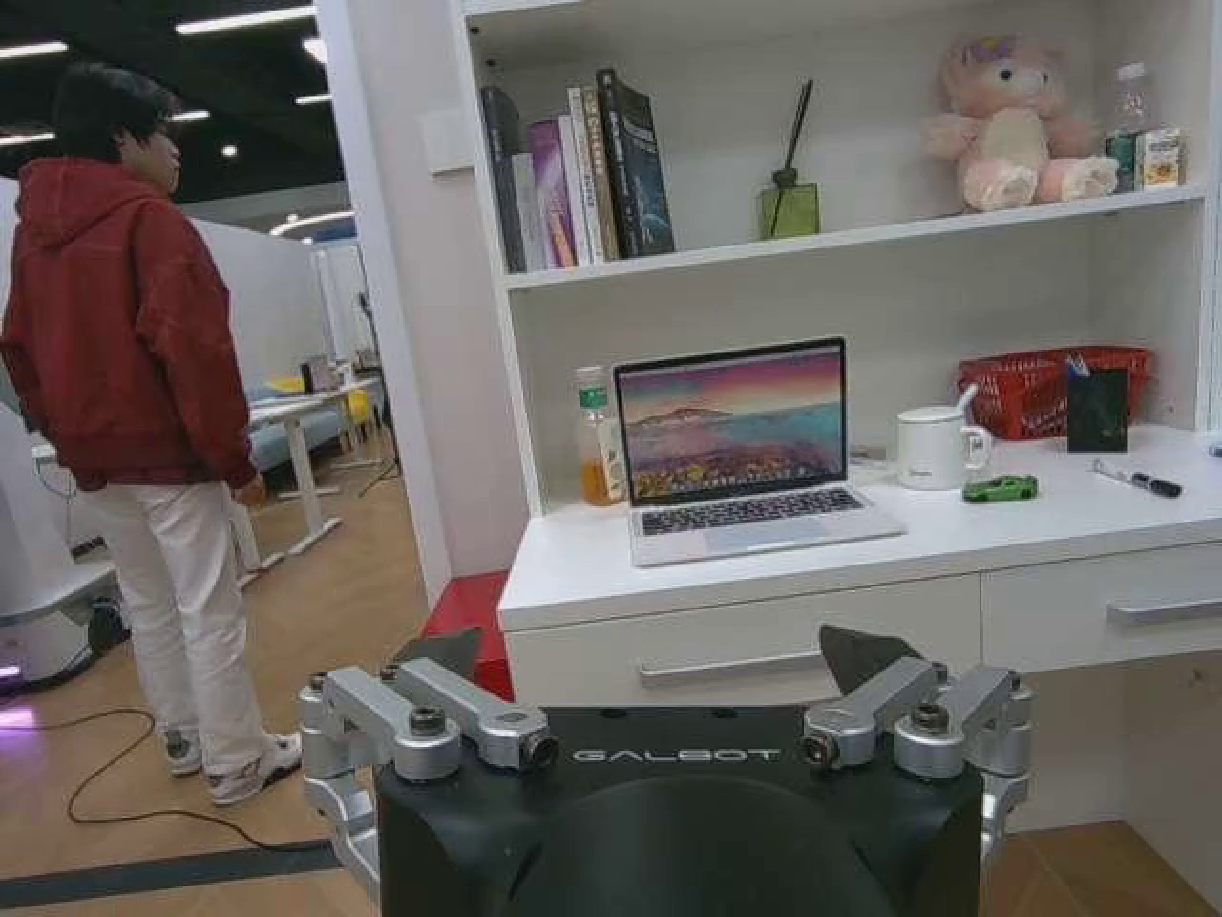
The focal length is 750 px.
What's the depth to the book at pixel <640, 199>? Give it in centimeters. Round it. 110 cm
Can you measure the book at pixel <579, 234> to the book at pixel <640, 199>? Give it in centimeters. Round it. 10 cm
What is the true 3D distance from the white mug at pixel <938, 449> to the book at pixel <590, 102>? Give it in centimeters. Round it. 66 cm
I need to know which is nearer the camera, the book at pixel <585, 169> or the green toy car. the green toy car
